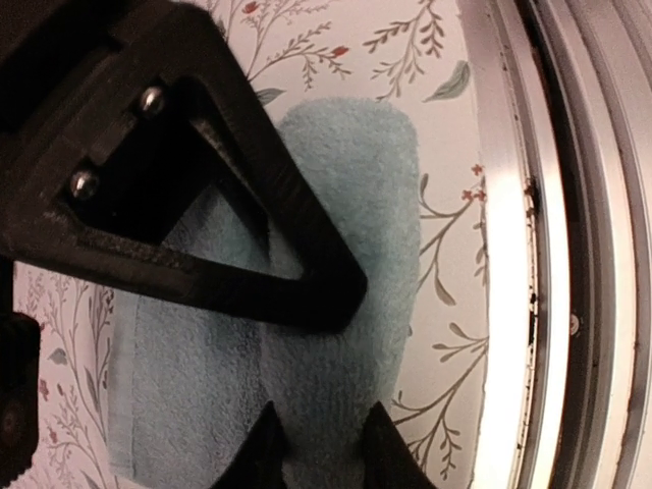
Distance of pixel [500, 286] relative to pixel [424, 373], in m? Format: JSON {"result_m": 0.040}
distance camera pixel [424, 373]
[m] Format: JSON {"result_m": 0.111}
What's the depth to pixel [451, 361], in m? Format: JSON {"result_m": 0.109}
